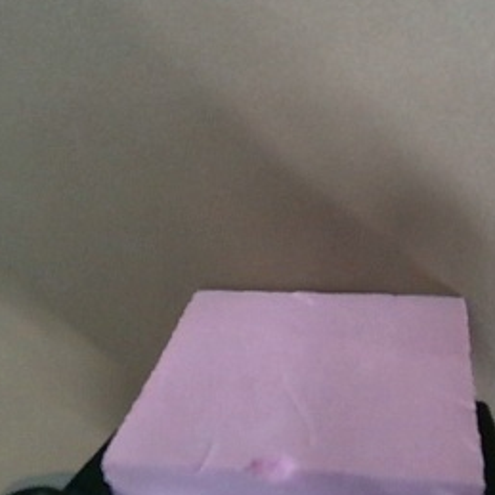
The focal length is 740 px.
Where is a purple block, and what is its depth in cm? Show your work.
Position in the image: (291, 465)
Opposite edges: (104, 460), (480, 460)
Size in pixels = 480 − 104 = 376 px
Real size ≈ 5.7 cm
Distance from the camera = focal length × real size ÷ size in pixels = 740 × 5.7 ÷ 376 = 11.2 cm
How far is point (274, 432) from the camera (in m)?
0.117
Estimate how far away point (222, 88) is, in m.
0.155
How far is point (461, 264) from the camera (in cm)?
16.1
